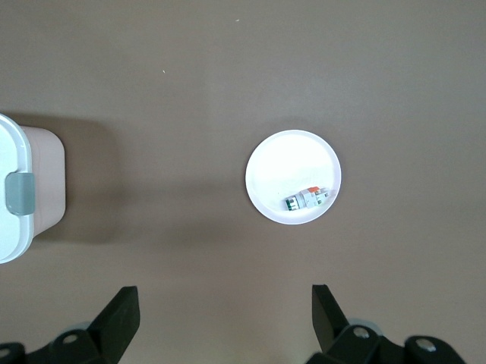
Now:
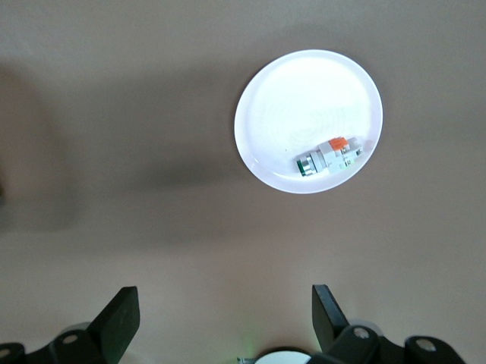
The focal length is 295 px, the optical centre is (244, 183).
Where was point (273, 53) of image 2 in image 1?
[274, 130]
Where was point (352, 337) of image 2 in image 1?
on the gripper
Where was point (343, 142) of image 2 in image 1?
[316, 188]
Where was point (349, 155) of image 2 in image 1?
[320, 196]
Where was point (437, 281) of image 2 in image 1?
[393, 311]
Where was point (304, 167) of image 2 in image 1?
[291, 204]
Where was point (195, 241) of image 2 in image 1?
[205, 262]
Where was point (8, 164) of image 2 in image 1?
[79, 188]
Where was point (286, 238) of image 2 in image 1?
[275, 263]
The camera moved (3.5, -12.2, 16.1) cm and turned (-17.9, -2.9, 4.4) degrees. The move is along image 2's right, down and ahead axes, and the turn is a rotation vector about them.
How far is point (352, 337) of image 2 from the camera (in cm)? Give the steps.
Same point in image 1: it moves with the camera, so can't triangulate
Depth ≈ 10.1 cm
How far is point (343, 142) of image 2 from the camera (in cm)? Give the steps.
Same point in image 1: (316, 188)
Lens distortion: small
Without the rotation = (316, 188) rotated by (17.9, 2.9, -4.4) degrees = (333, 86)
Shift in y = 86 - 142 = -56 px
Pixels from centre = 86 - 183 = -97 px
Depth = (focal length * move down - pixels from centre * move ahead) / shift = (295 * (-12.2) - (-97) * 16.1) / (-56) = (-3599 - (-1561.7)) / (-56) = -2037.3 / (-56) = 36.4 cm
